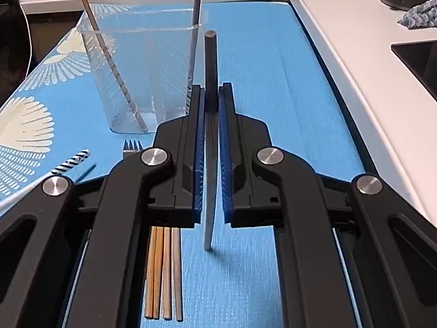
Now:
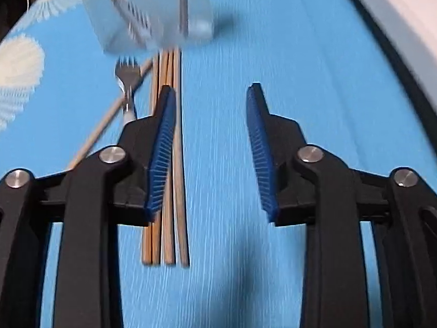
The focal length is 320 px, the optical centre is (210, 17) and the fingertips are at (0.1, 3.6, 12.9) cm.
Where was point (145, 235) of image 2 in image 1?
[148, 295]
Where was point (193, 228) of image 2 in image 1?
[187, 293]
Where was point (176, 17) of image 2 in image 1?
[181, 99]
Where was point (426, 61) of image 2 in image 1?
[389, 168]
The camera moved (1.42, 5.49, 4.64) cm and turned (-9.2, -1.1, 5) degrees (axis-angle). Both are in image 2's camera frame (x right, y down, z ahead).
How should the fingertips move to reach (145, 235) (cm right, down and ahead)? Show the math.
Same point in image 1: (148, 295)
Lens distortion: noticeable, but triangulation still works here
Corrected for the turn = (148, 295) rotated by (9.2, 1.1, -5) degrees = (181, 218)
Parallax in x = 181 - 145 = 36 px
Pixels from centre = 181 - 210 = -29 px
Depth = (focal length * move right - pixels from centre * move ahead) / parallax = (320 * 1.42 - (-29) * 4.64) / 36 = (454.4 - (-134.56)) / 36 = 588.96 / 36 = 16.4 cm
Right of the camera ~ -4.1 cm
Down from the camera ~ 13.8 cm
Offset = (right, down, depth) - fingertips = (-4.1, 13.8, 16.4) - (0.1, 3.6, 12.9) = (-4.2, 10.2, 3.5) cm
Would the fingertips close on that exact spot? no
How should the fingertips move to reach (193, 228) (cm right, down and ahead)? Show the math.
Same point in image 1: (187, 293)
Lens distortion: too large to triangulate
Estimated depth ~ 17.9 cm
Right of the camera ~ -1.1 cm
Down from the camera ~ 14.1 cm
Offset = (right, down, depth) - fingertips = (-1.1, 14.1, 17.9) - (0.1, 3.6, 12.9) = (-1.2, 10.5, 5.0) cm
Would the fingertips close on that exact spot? no
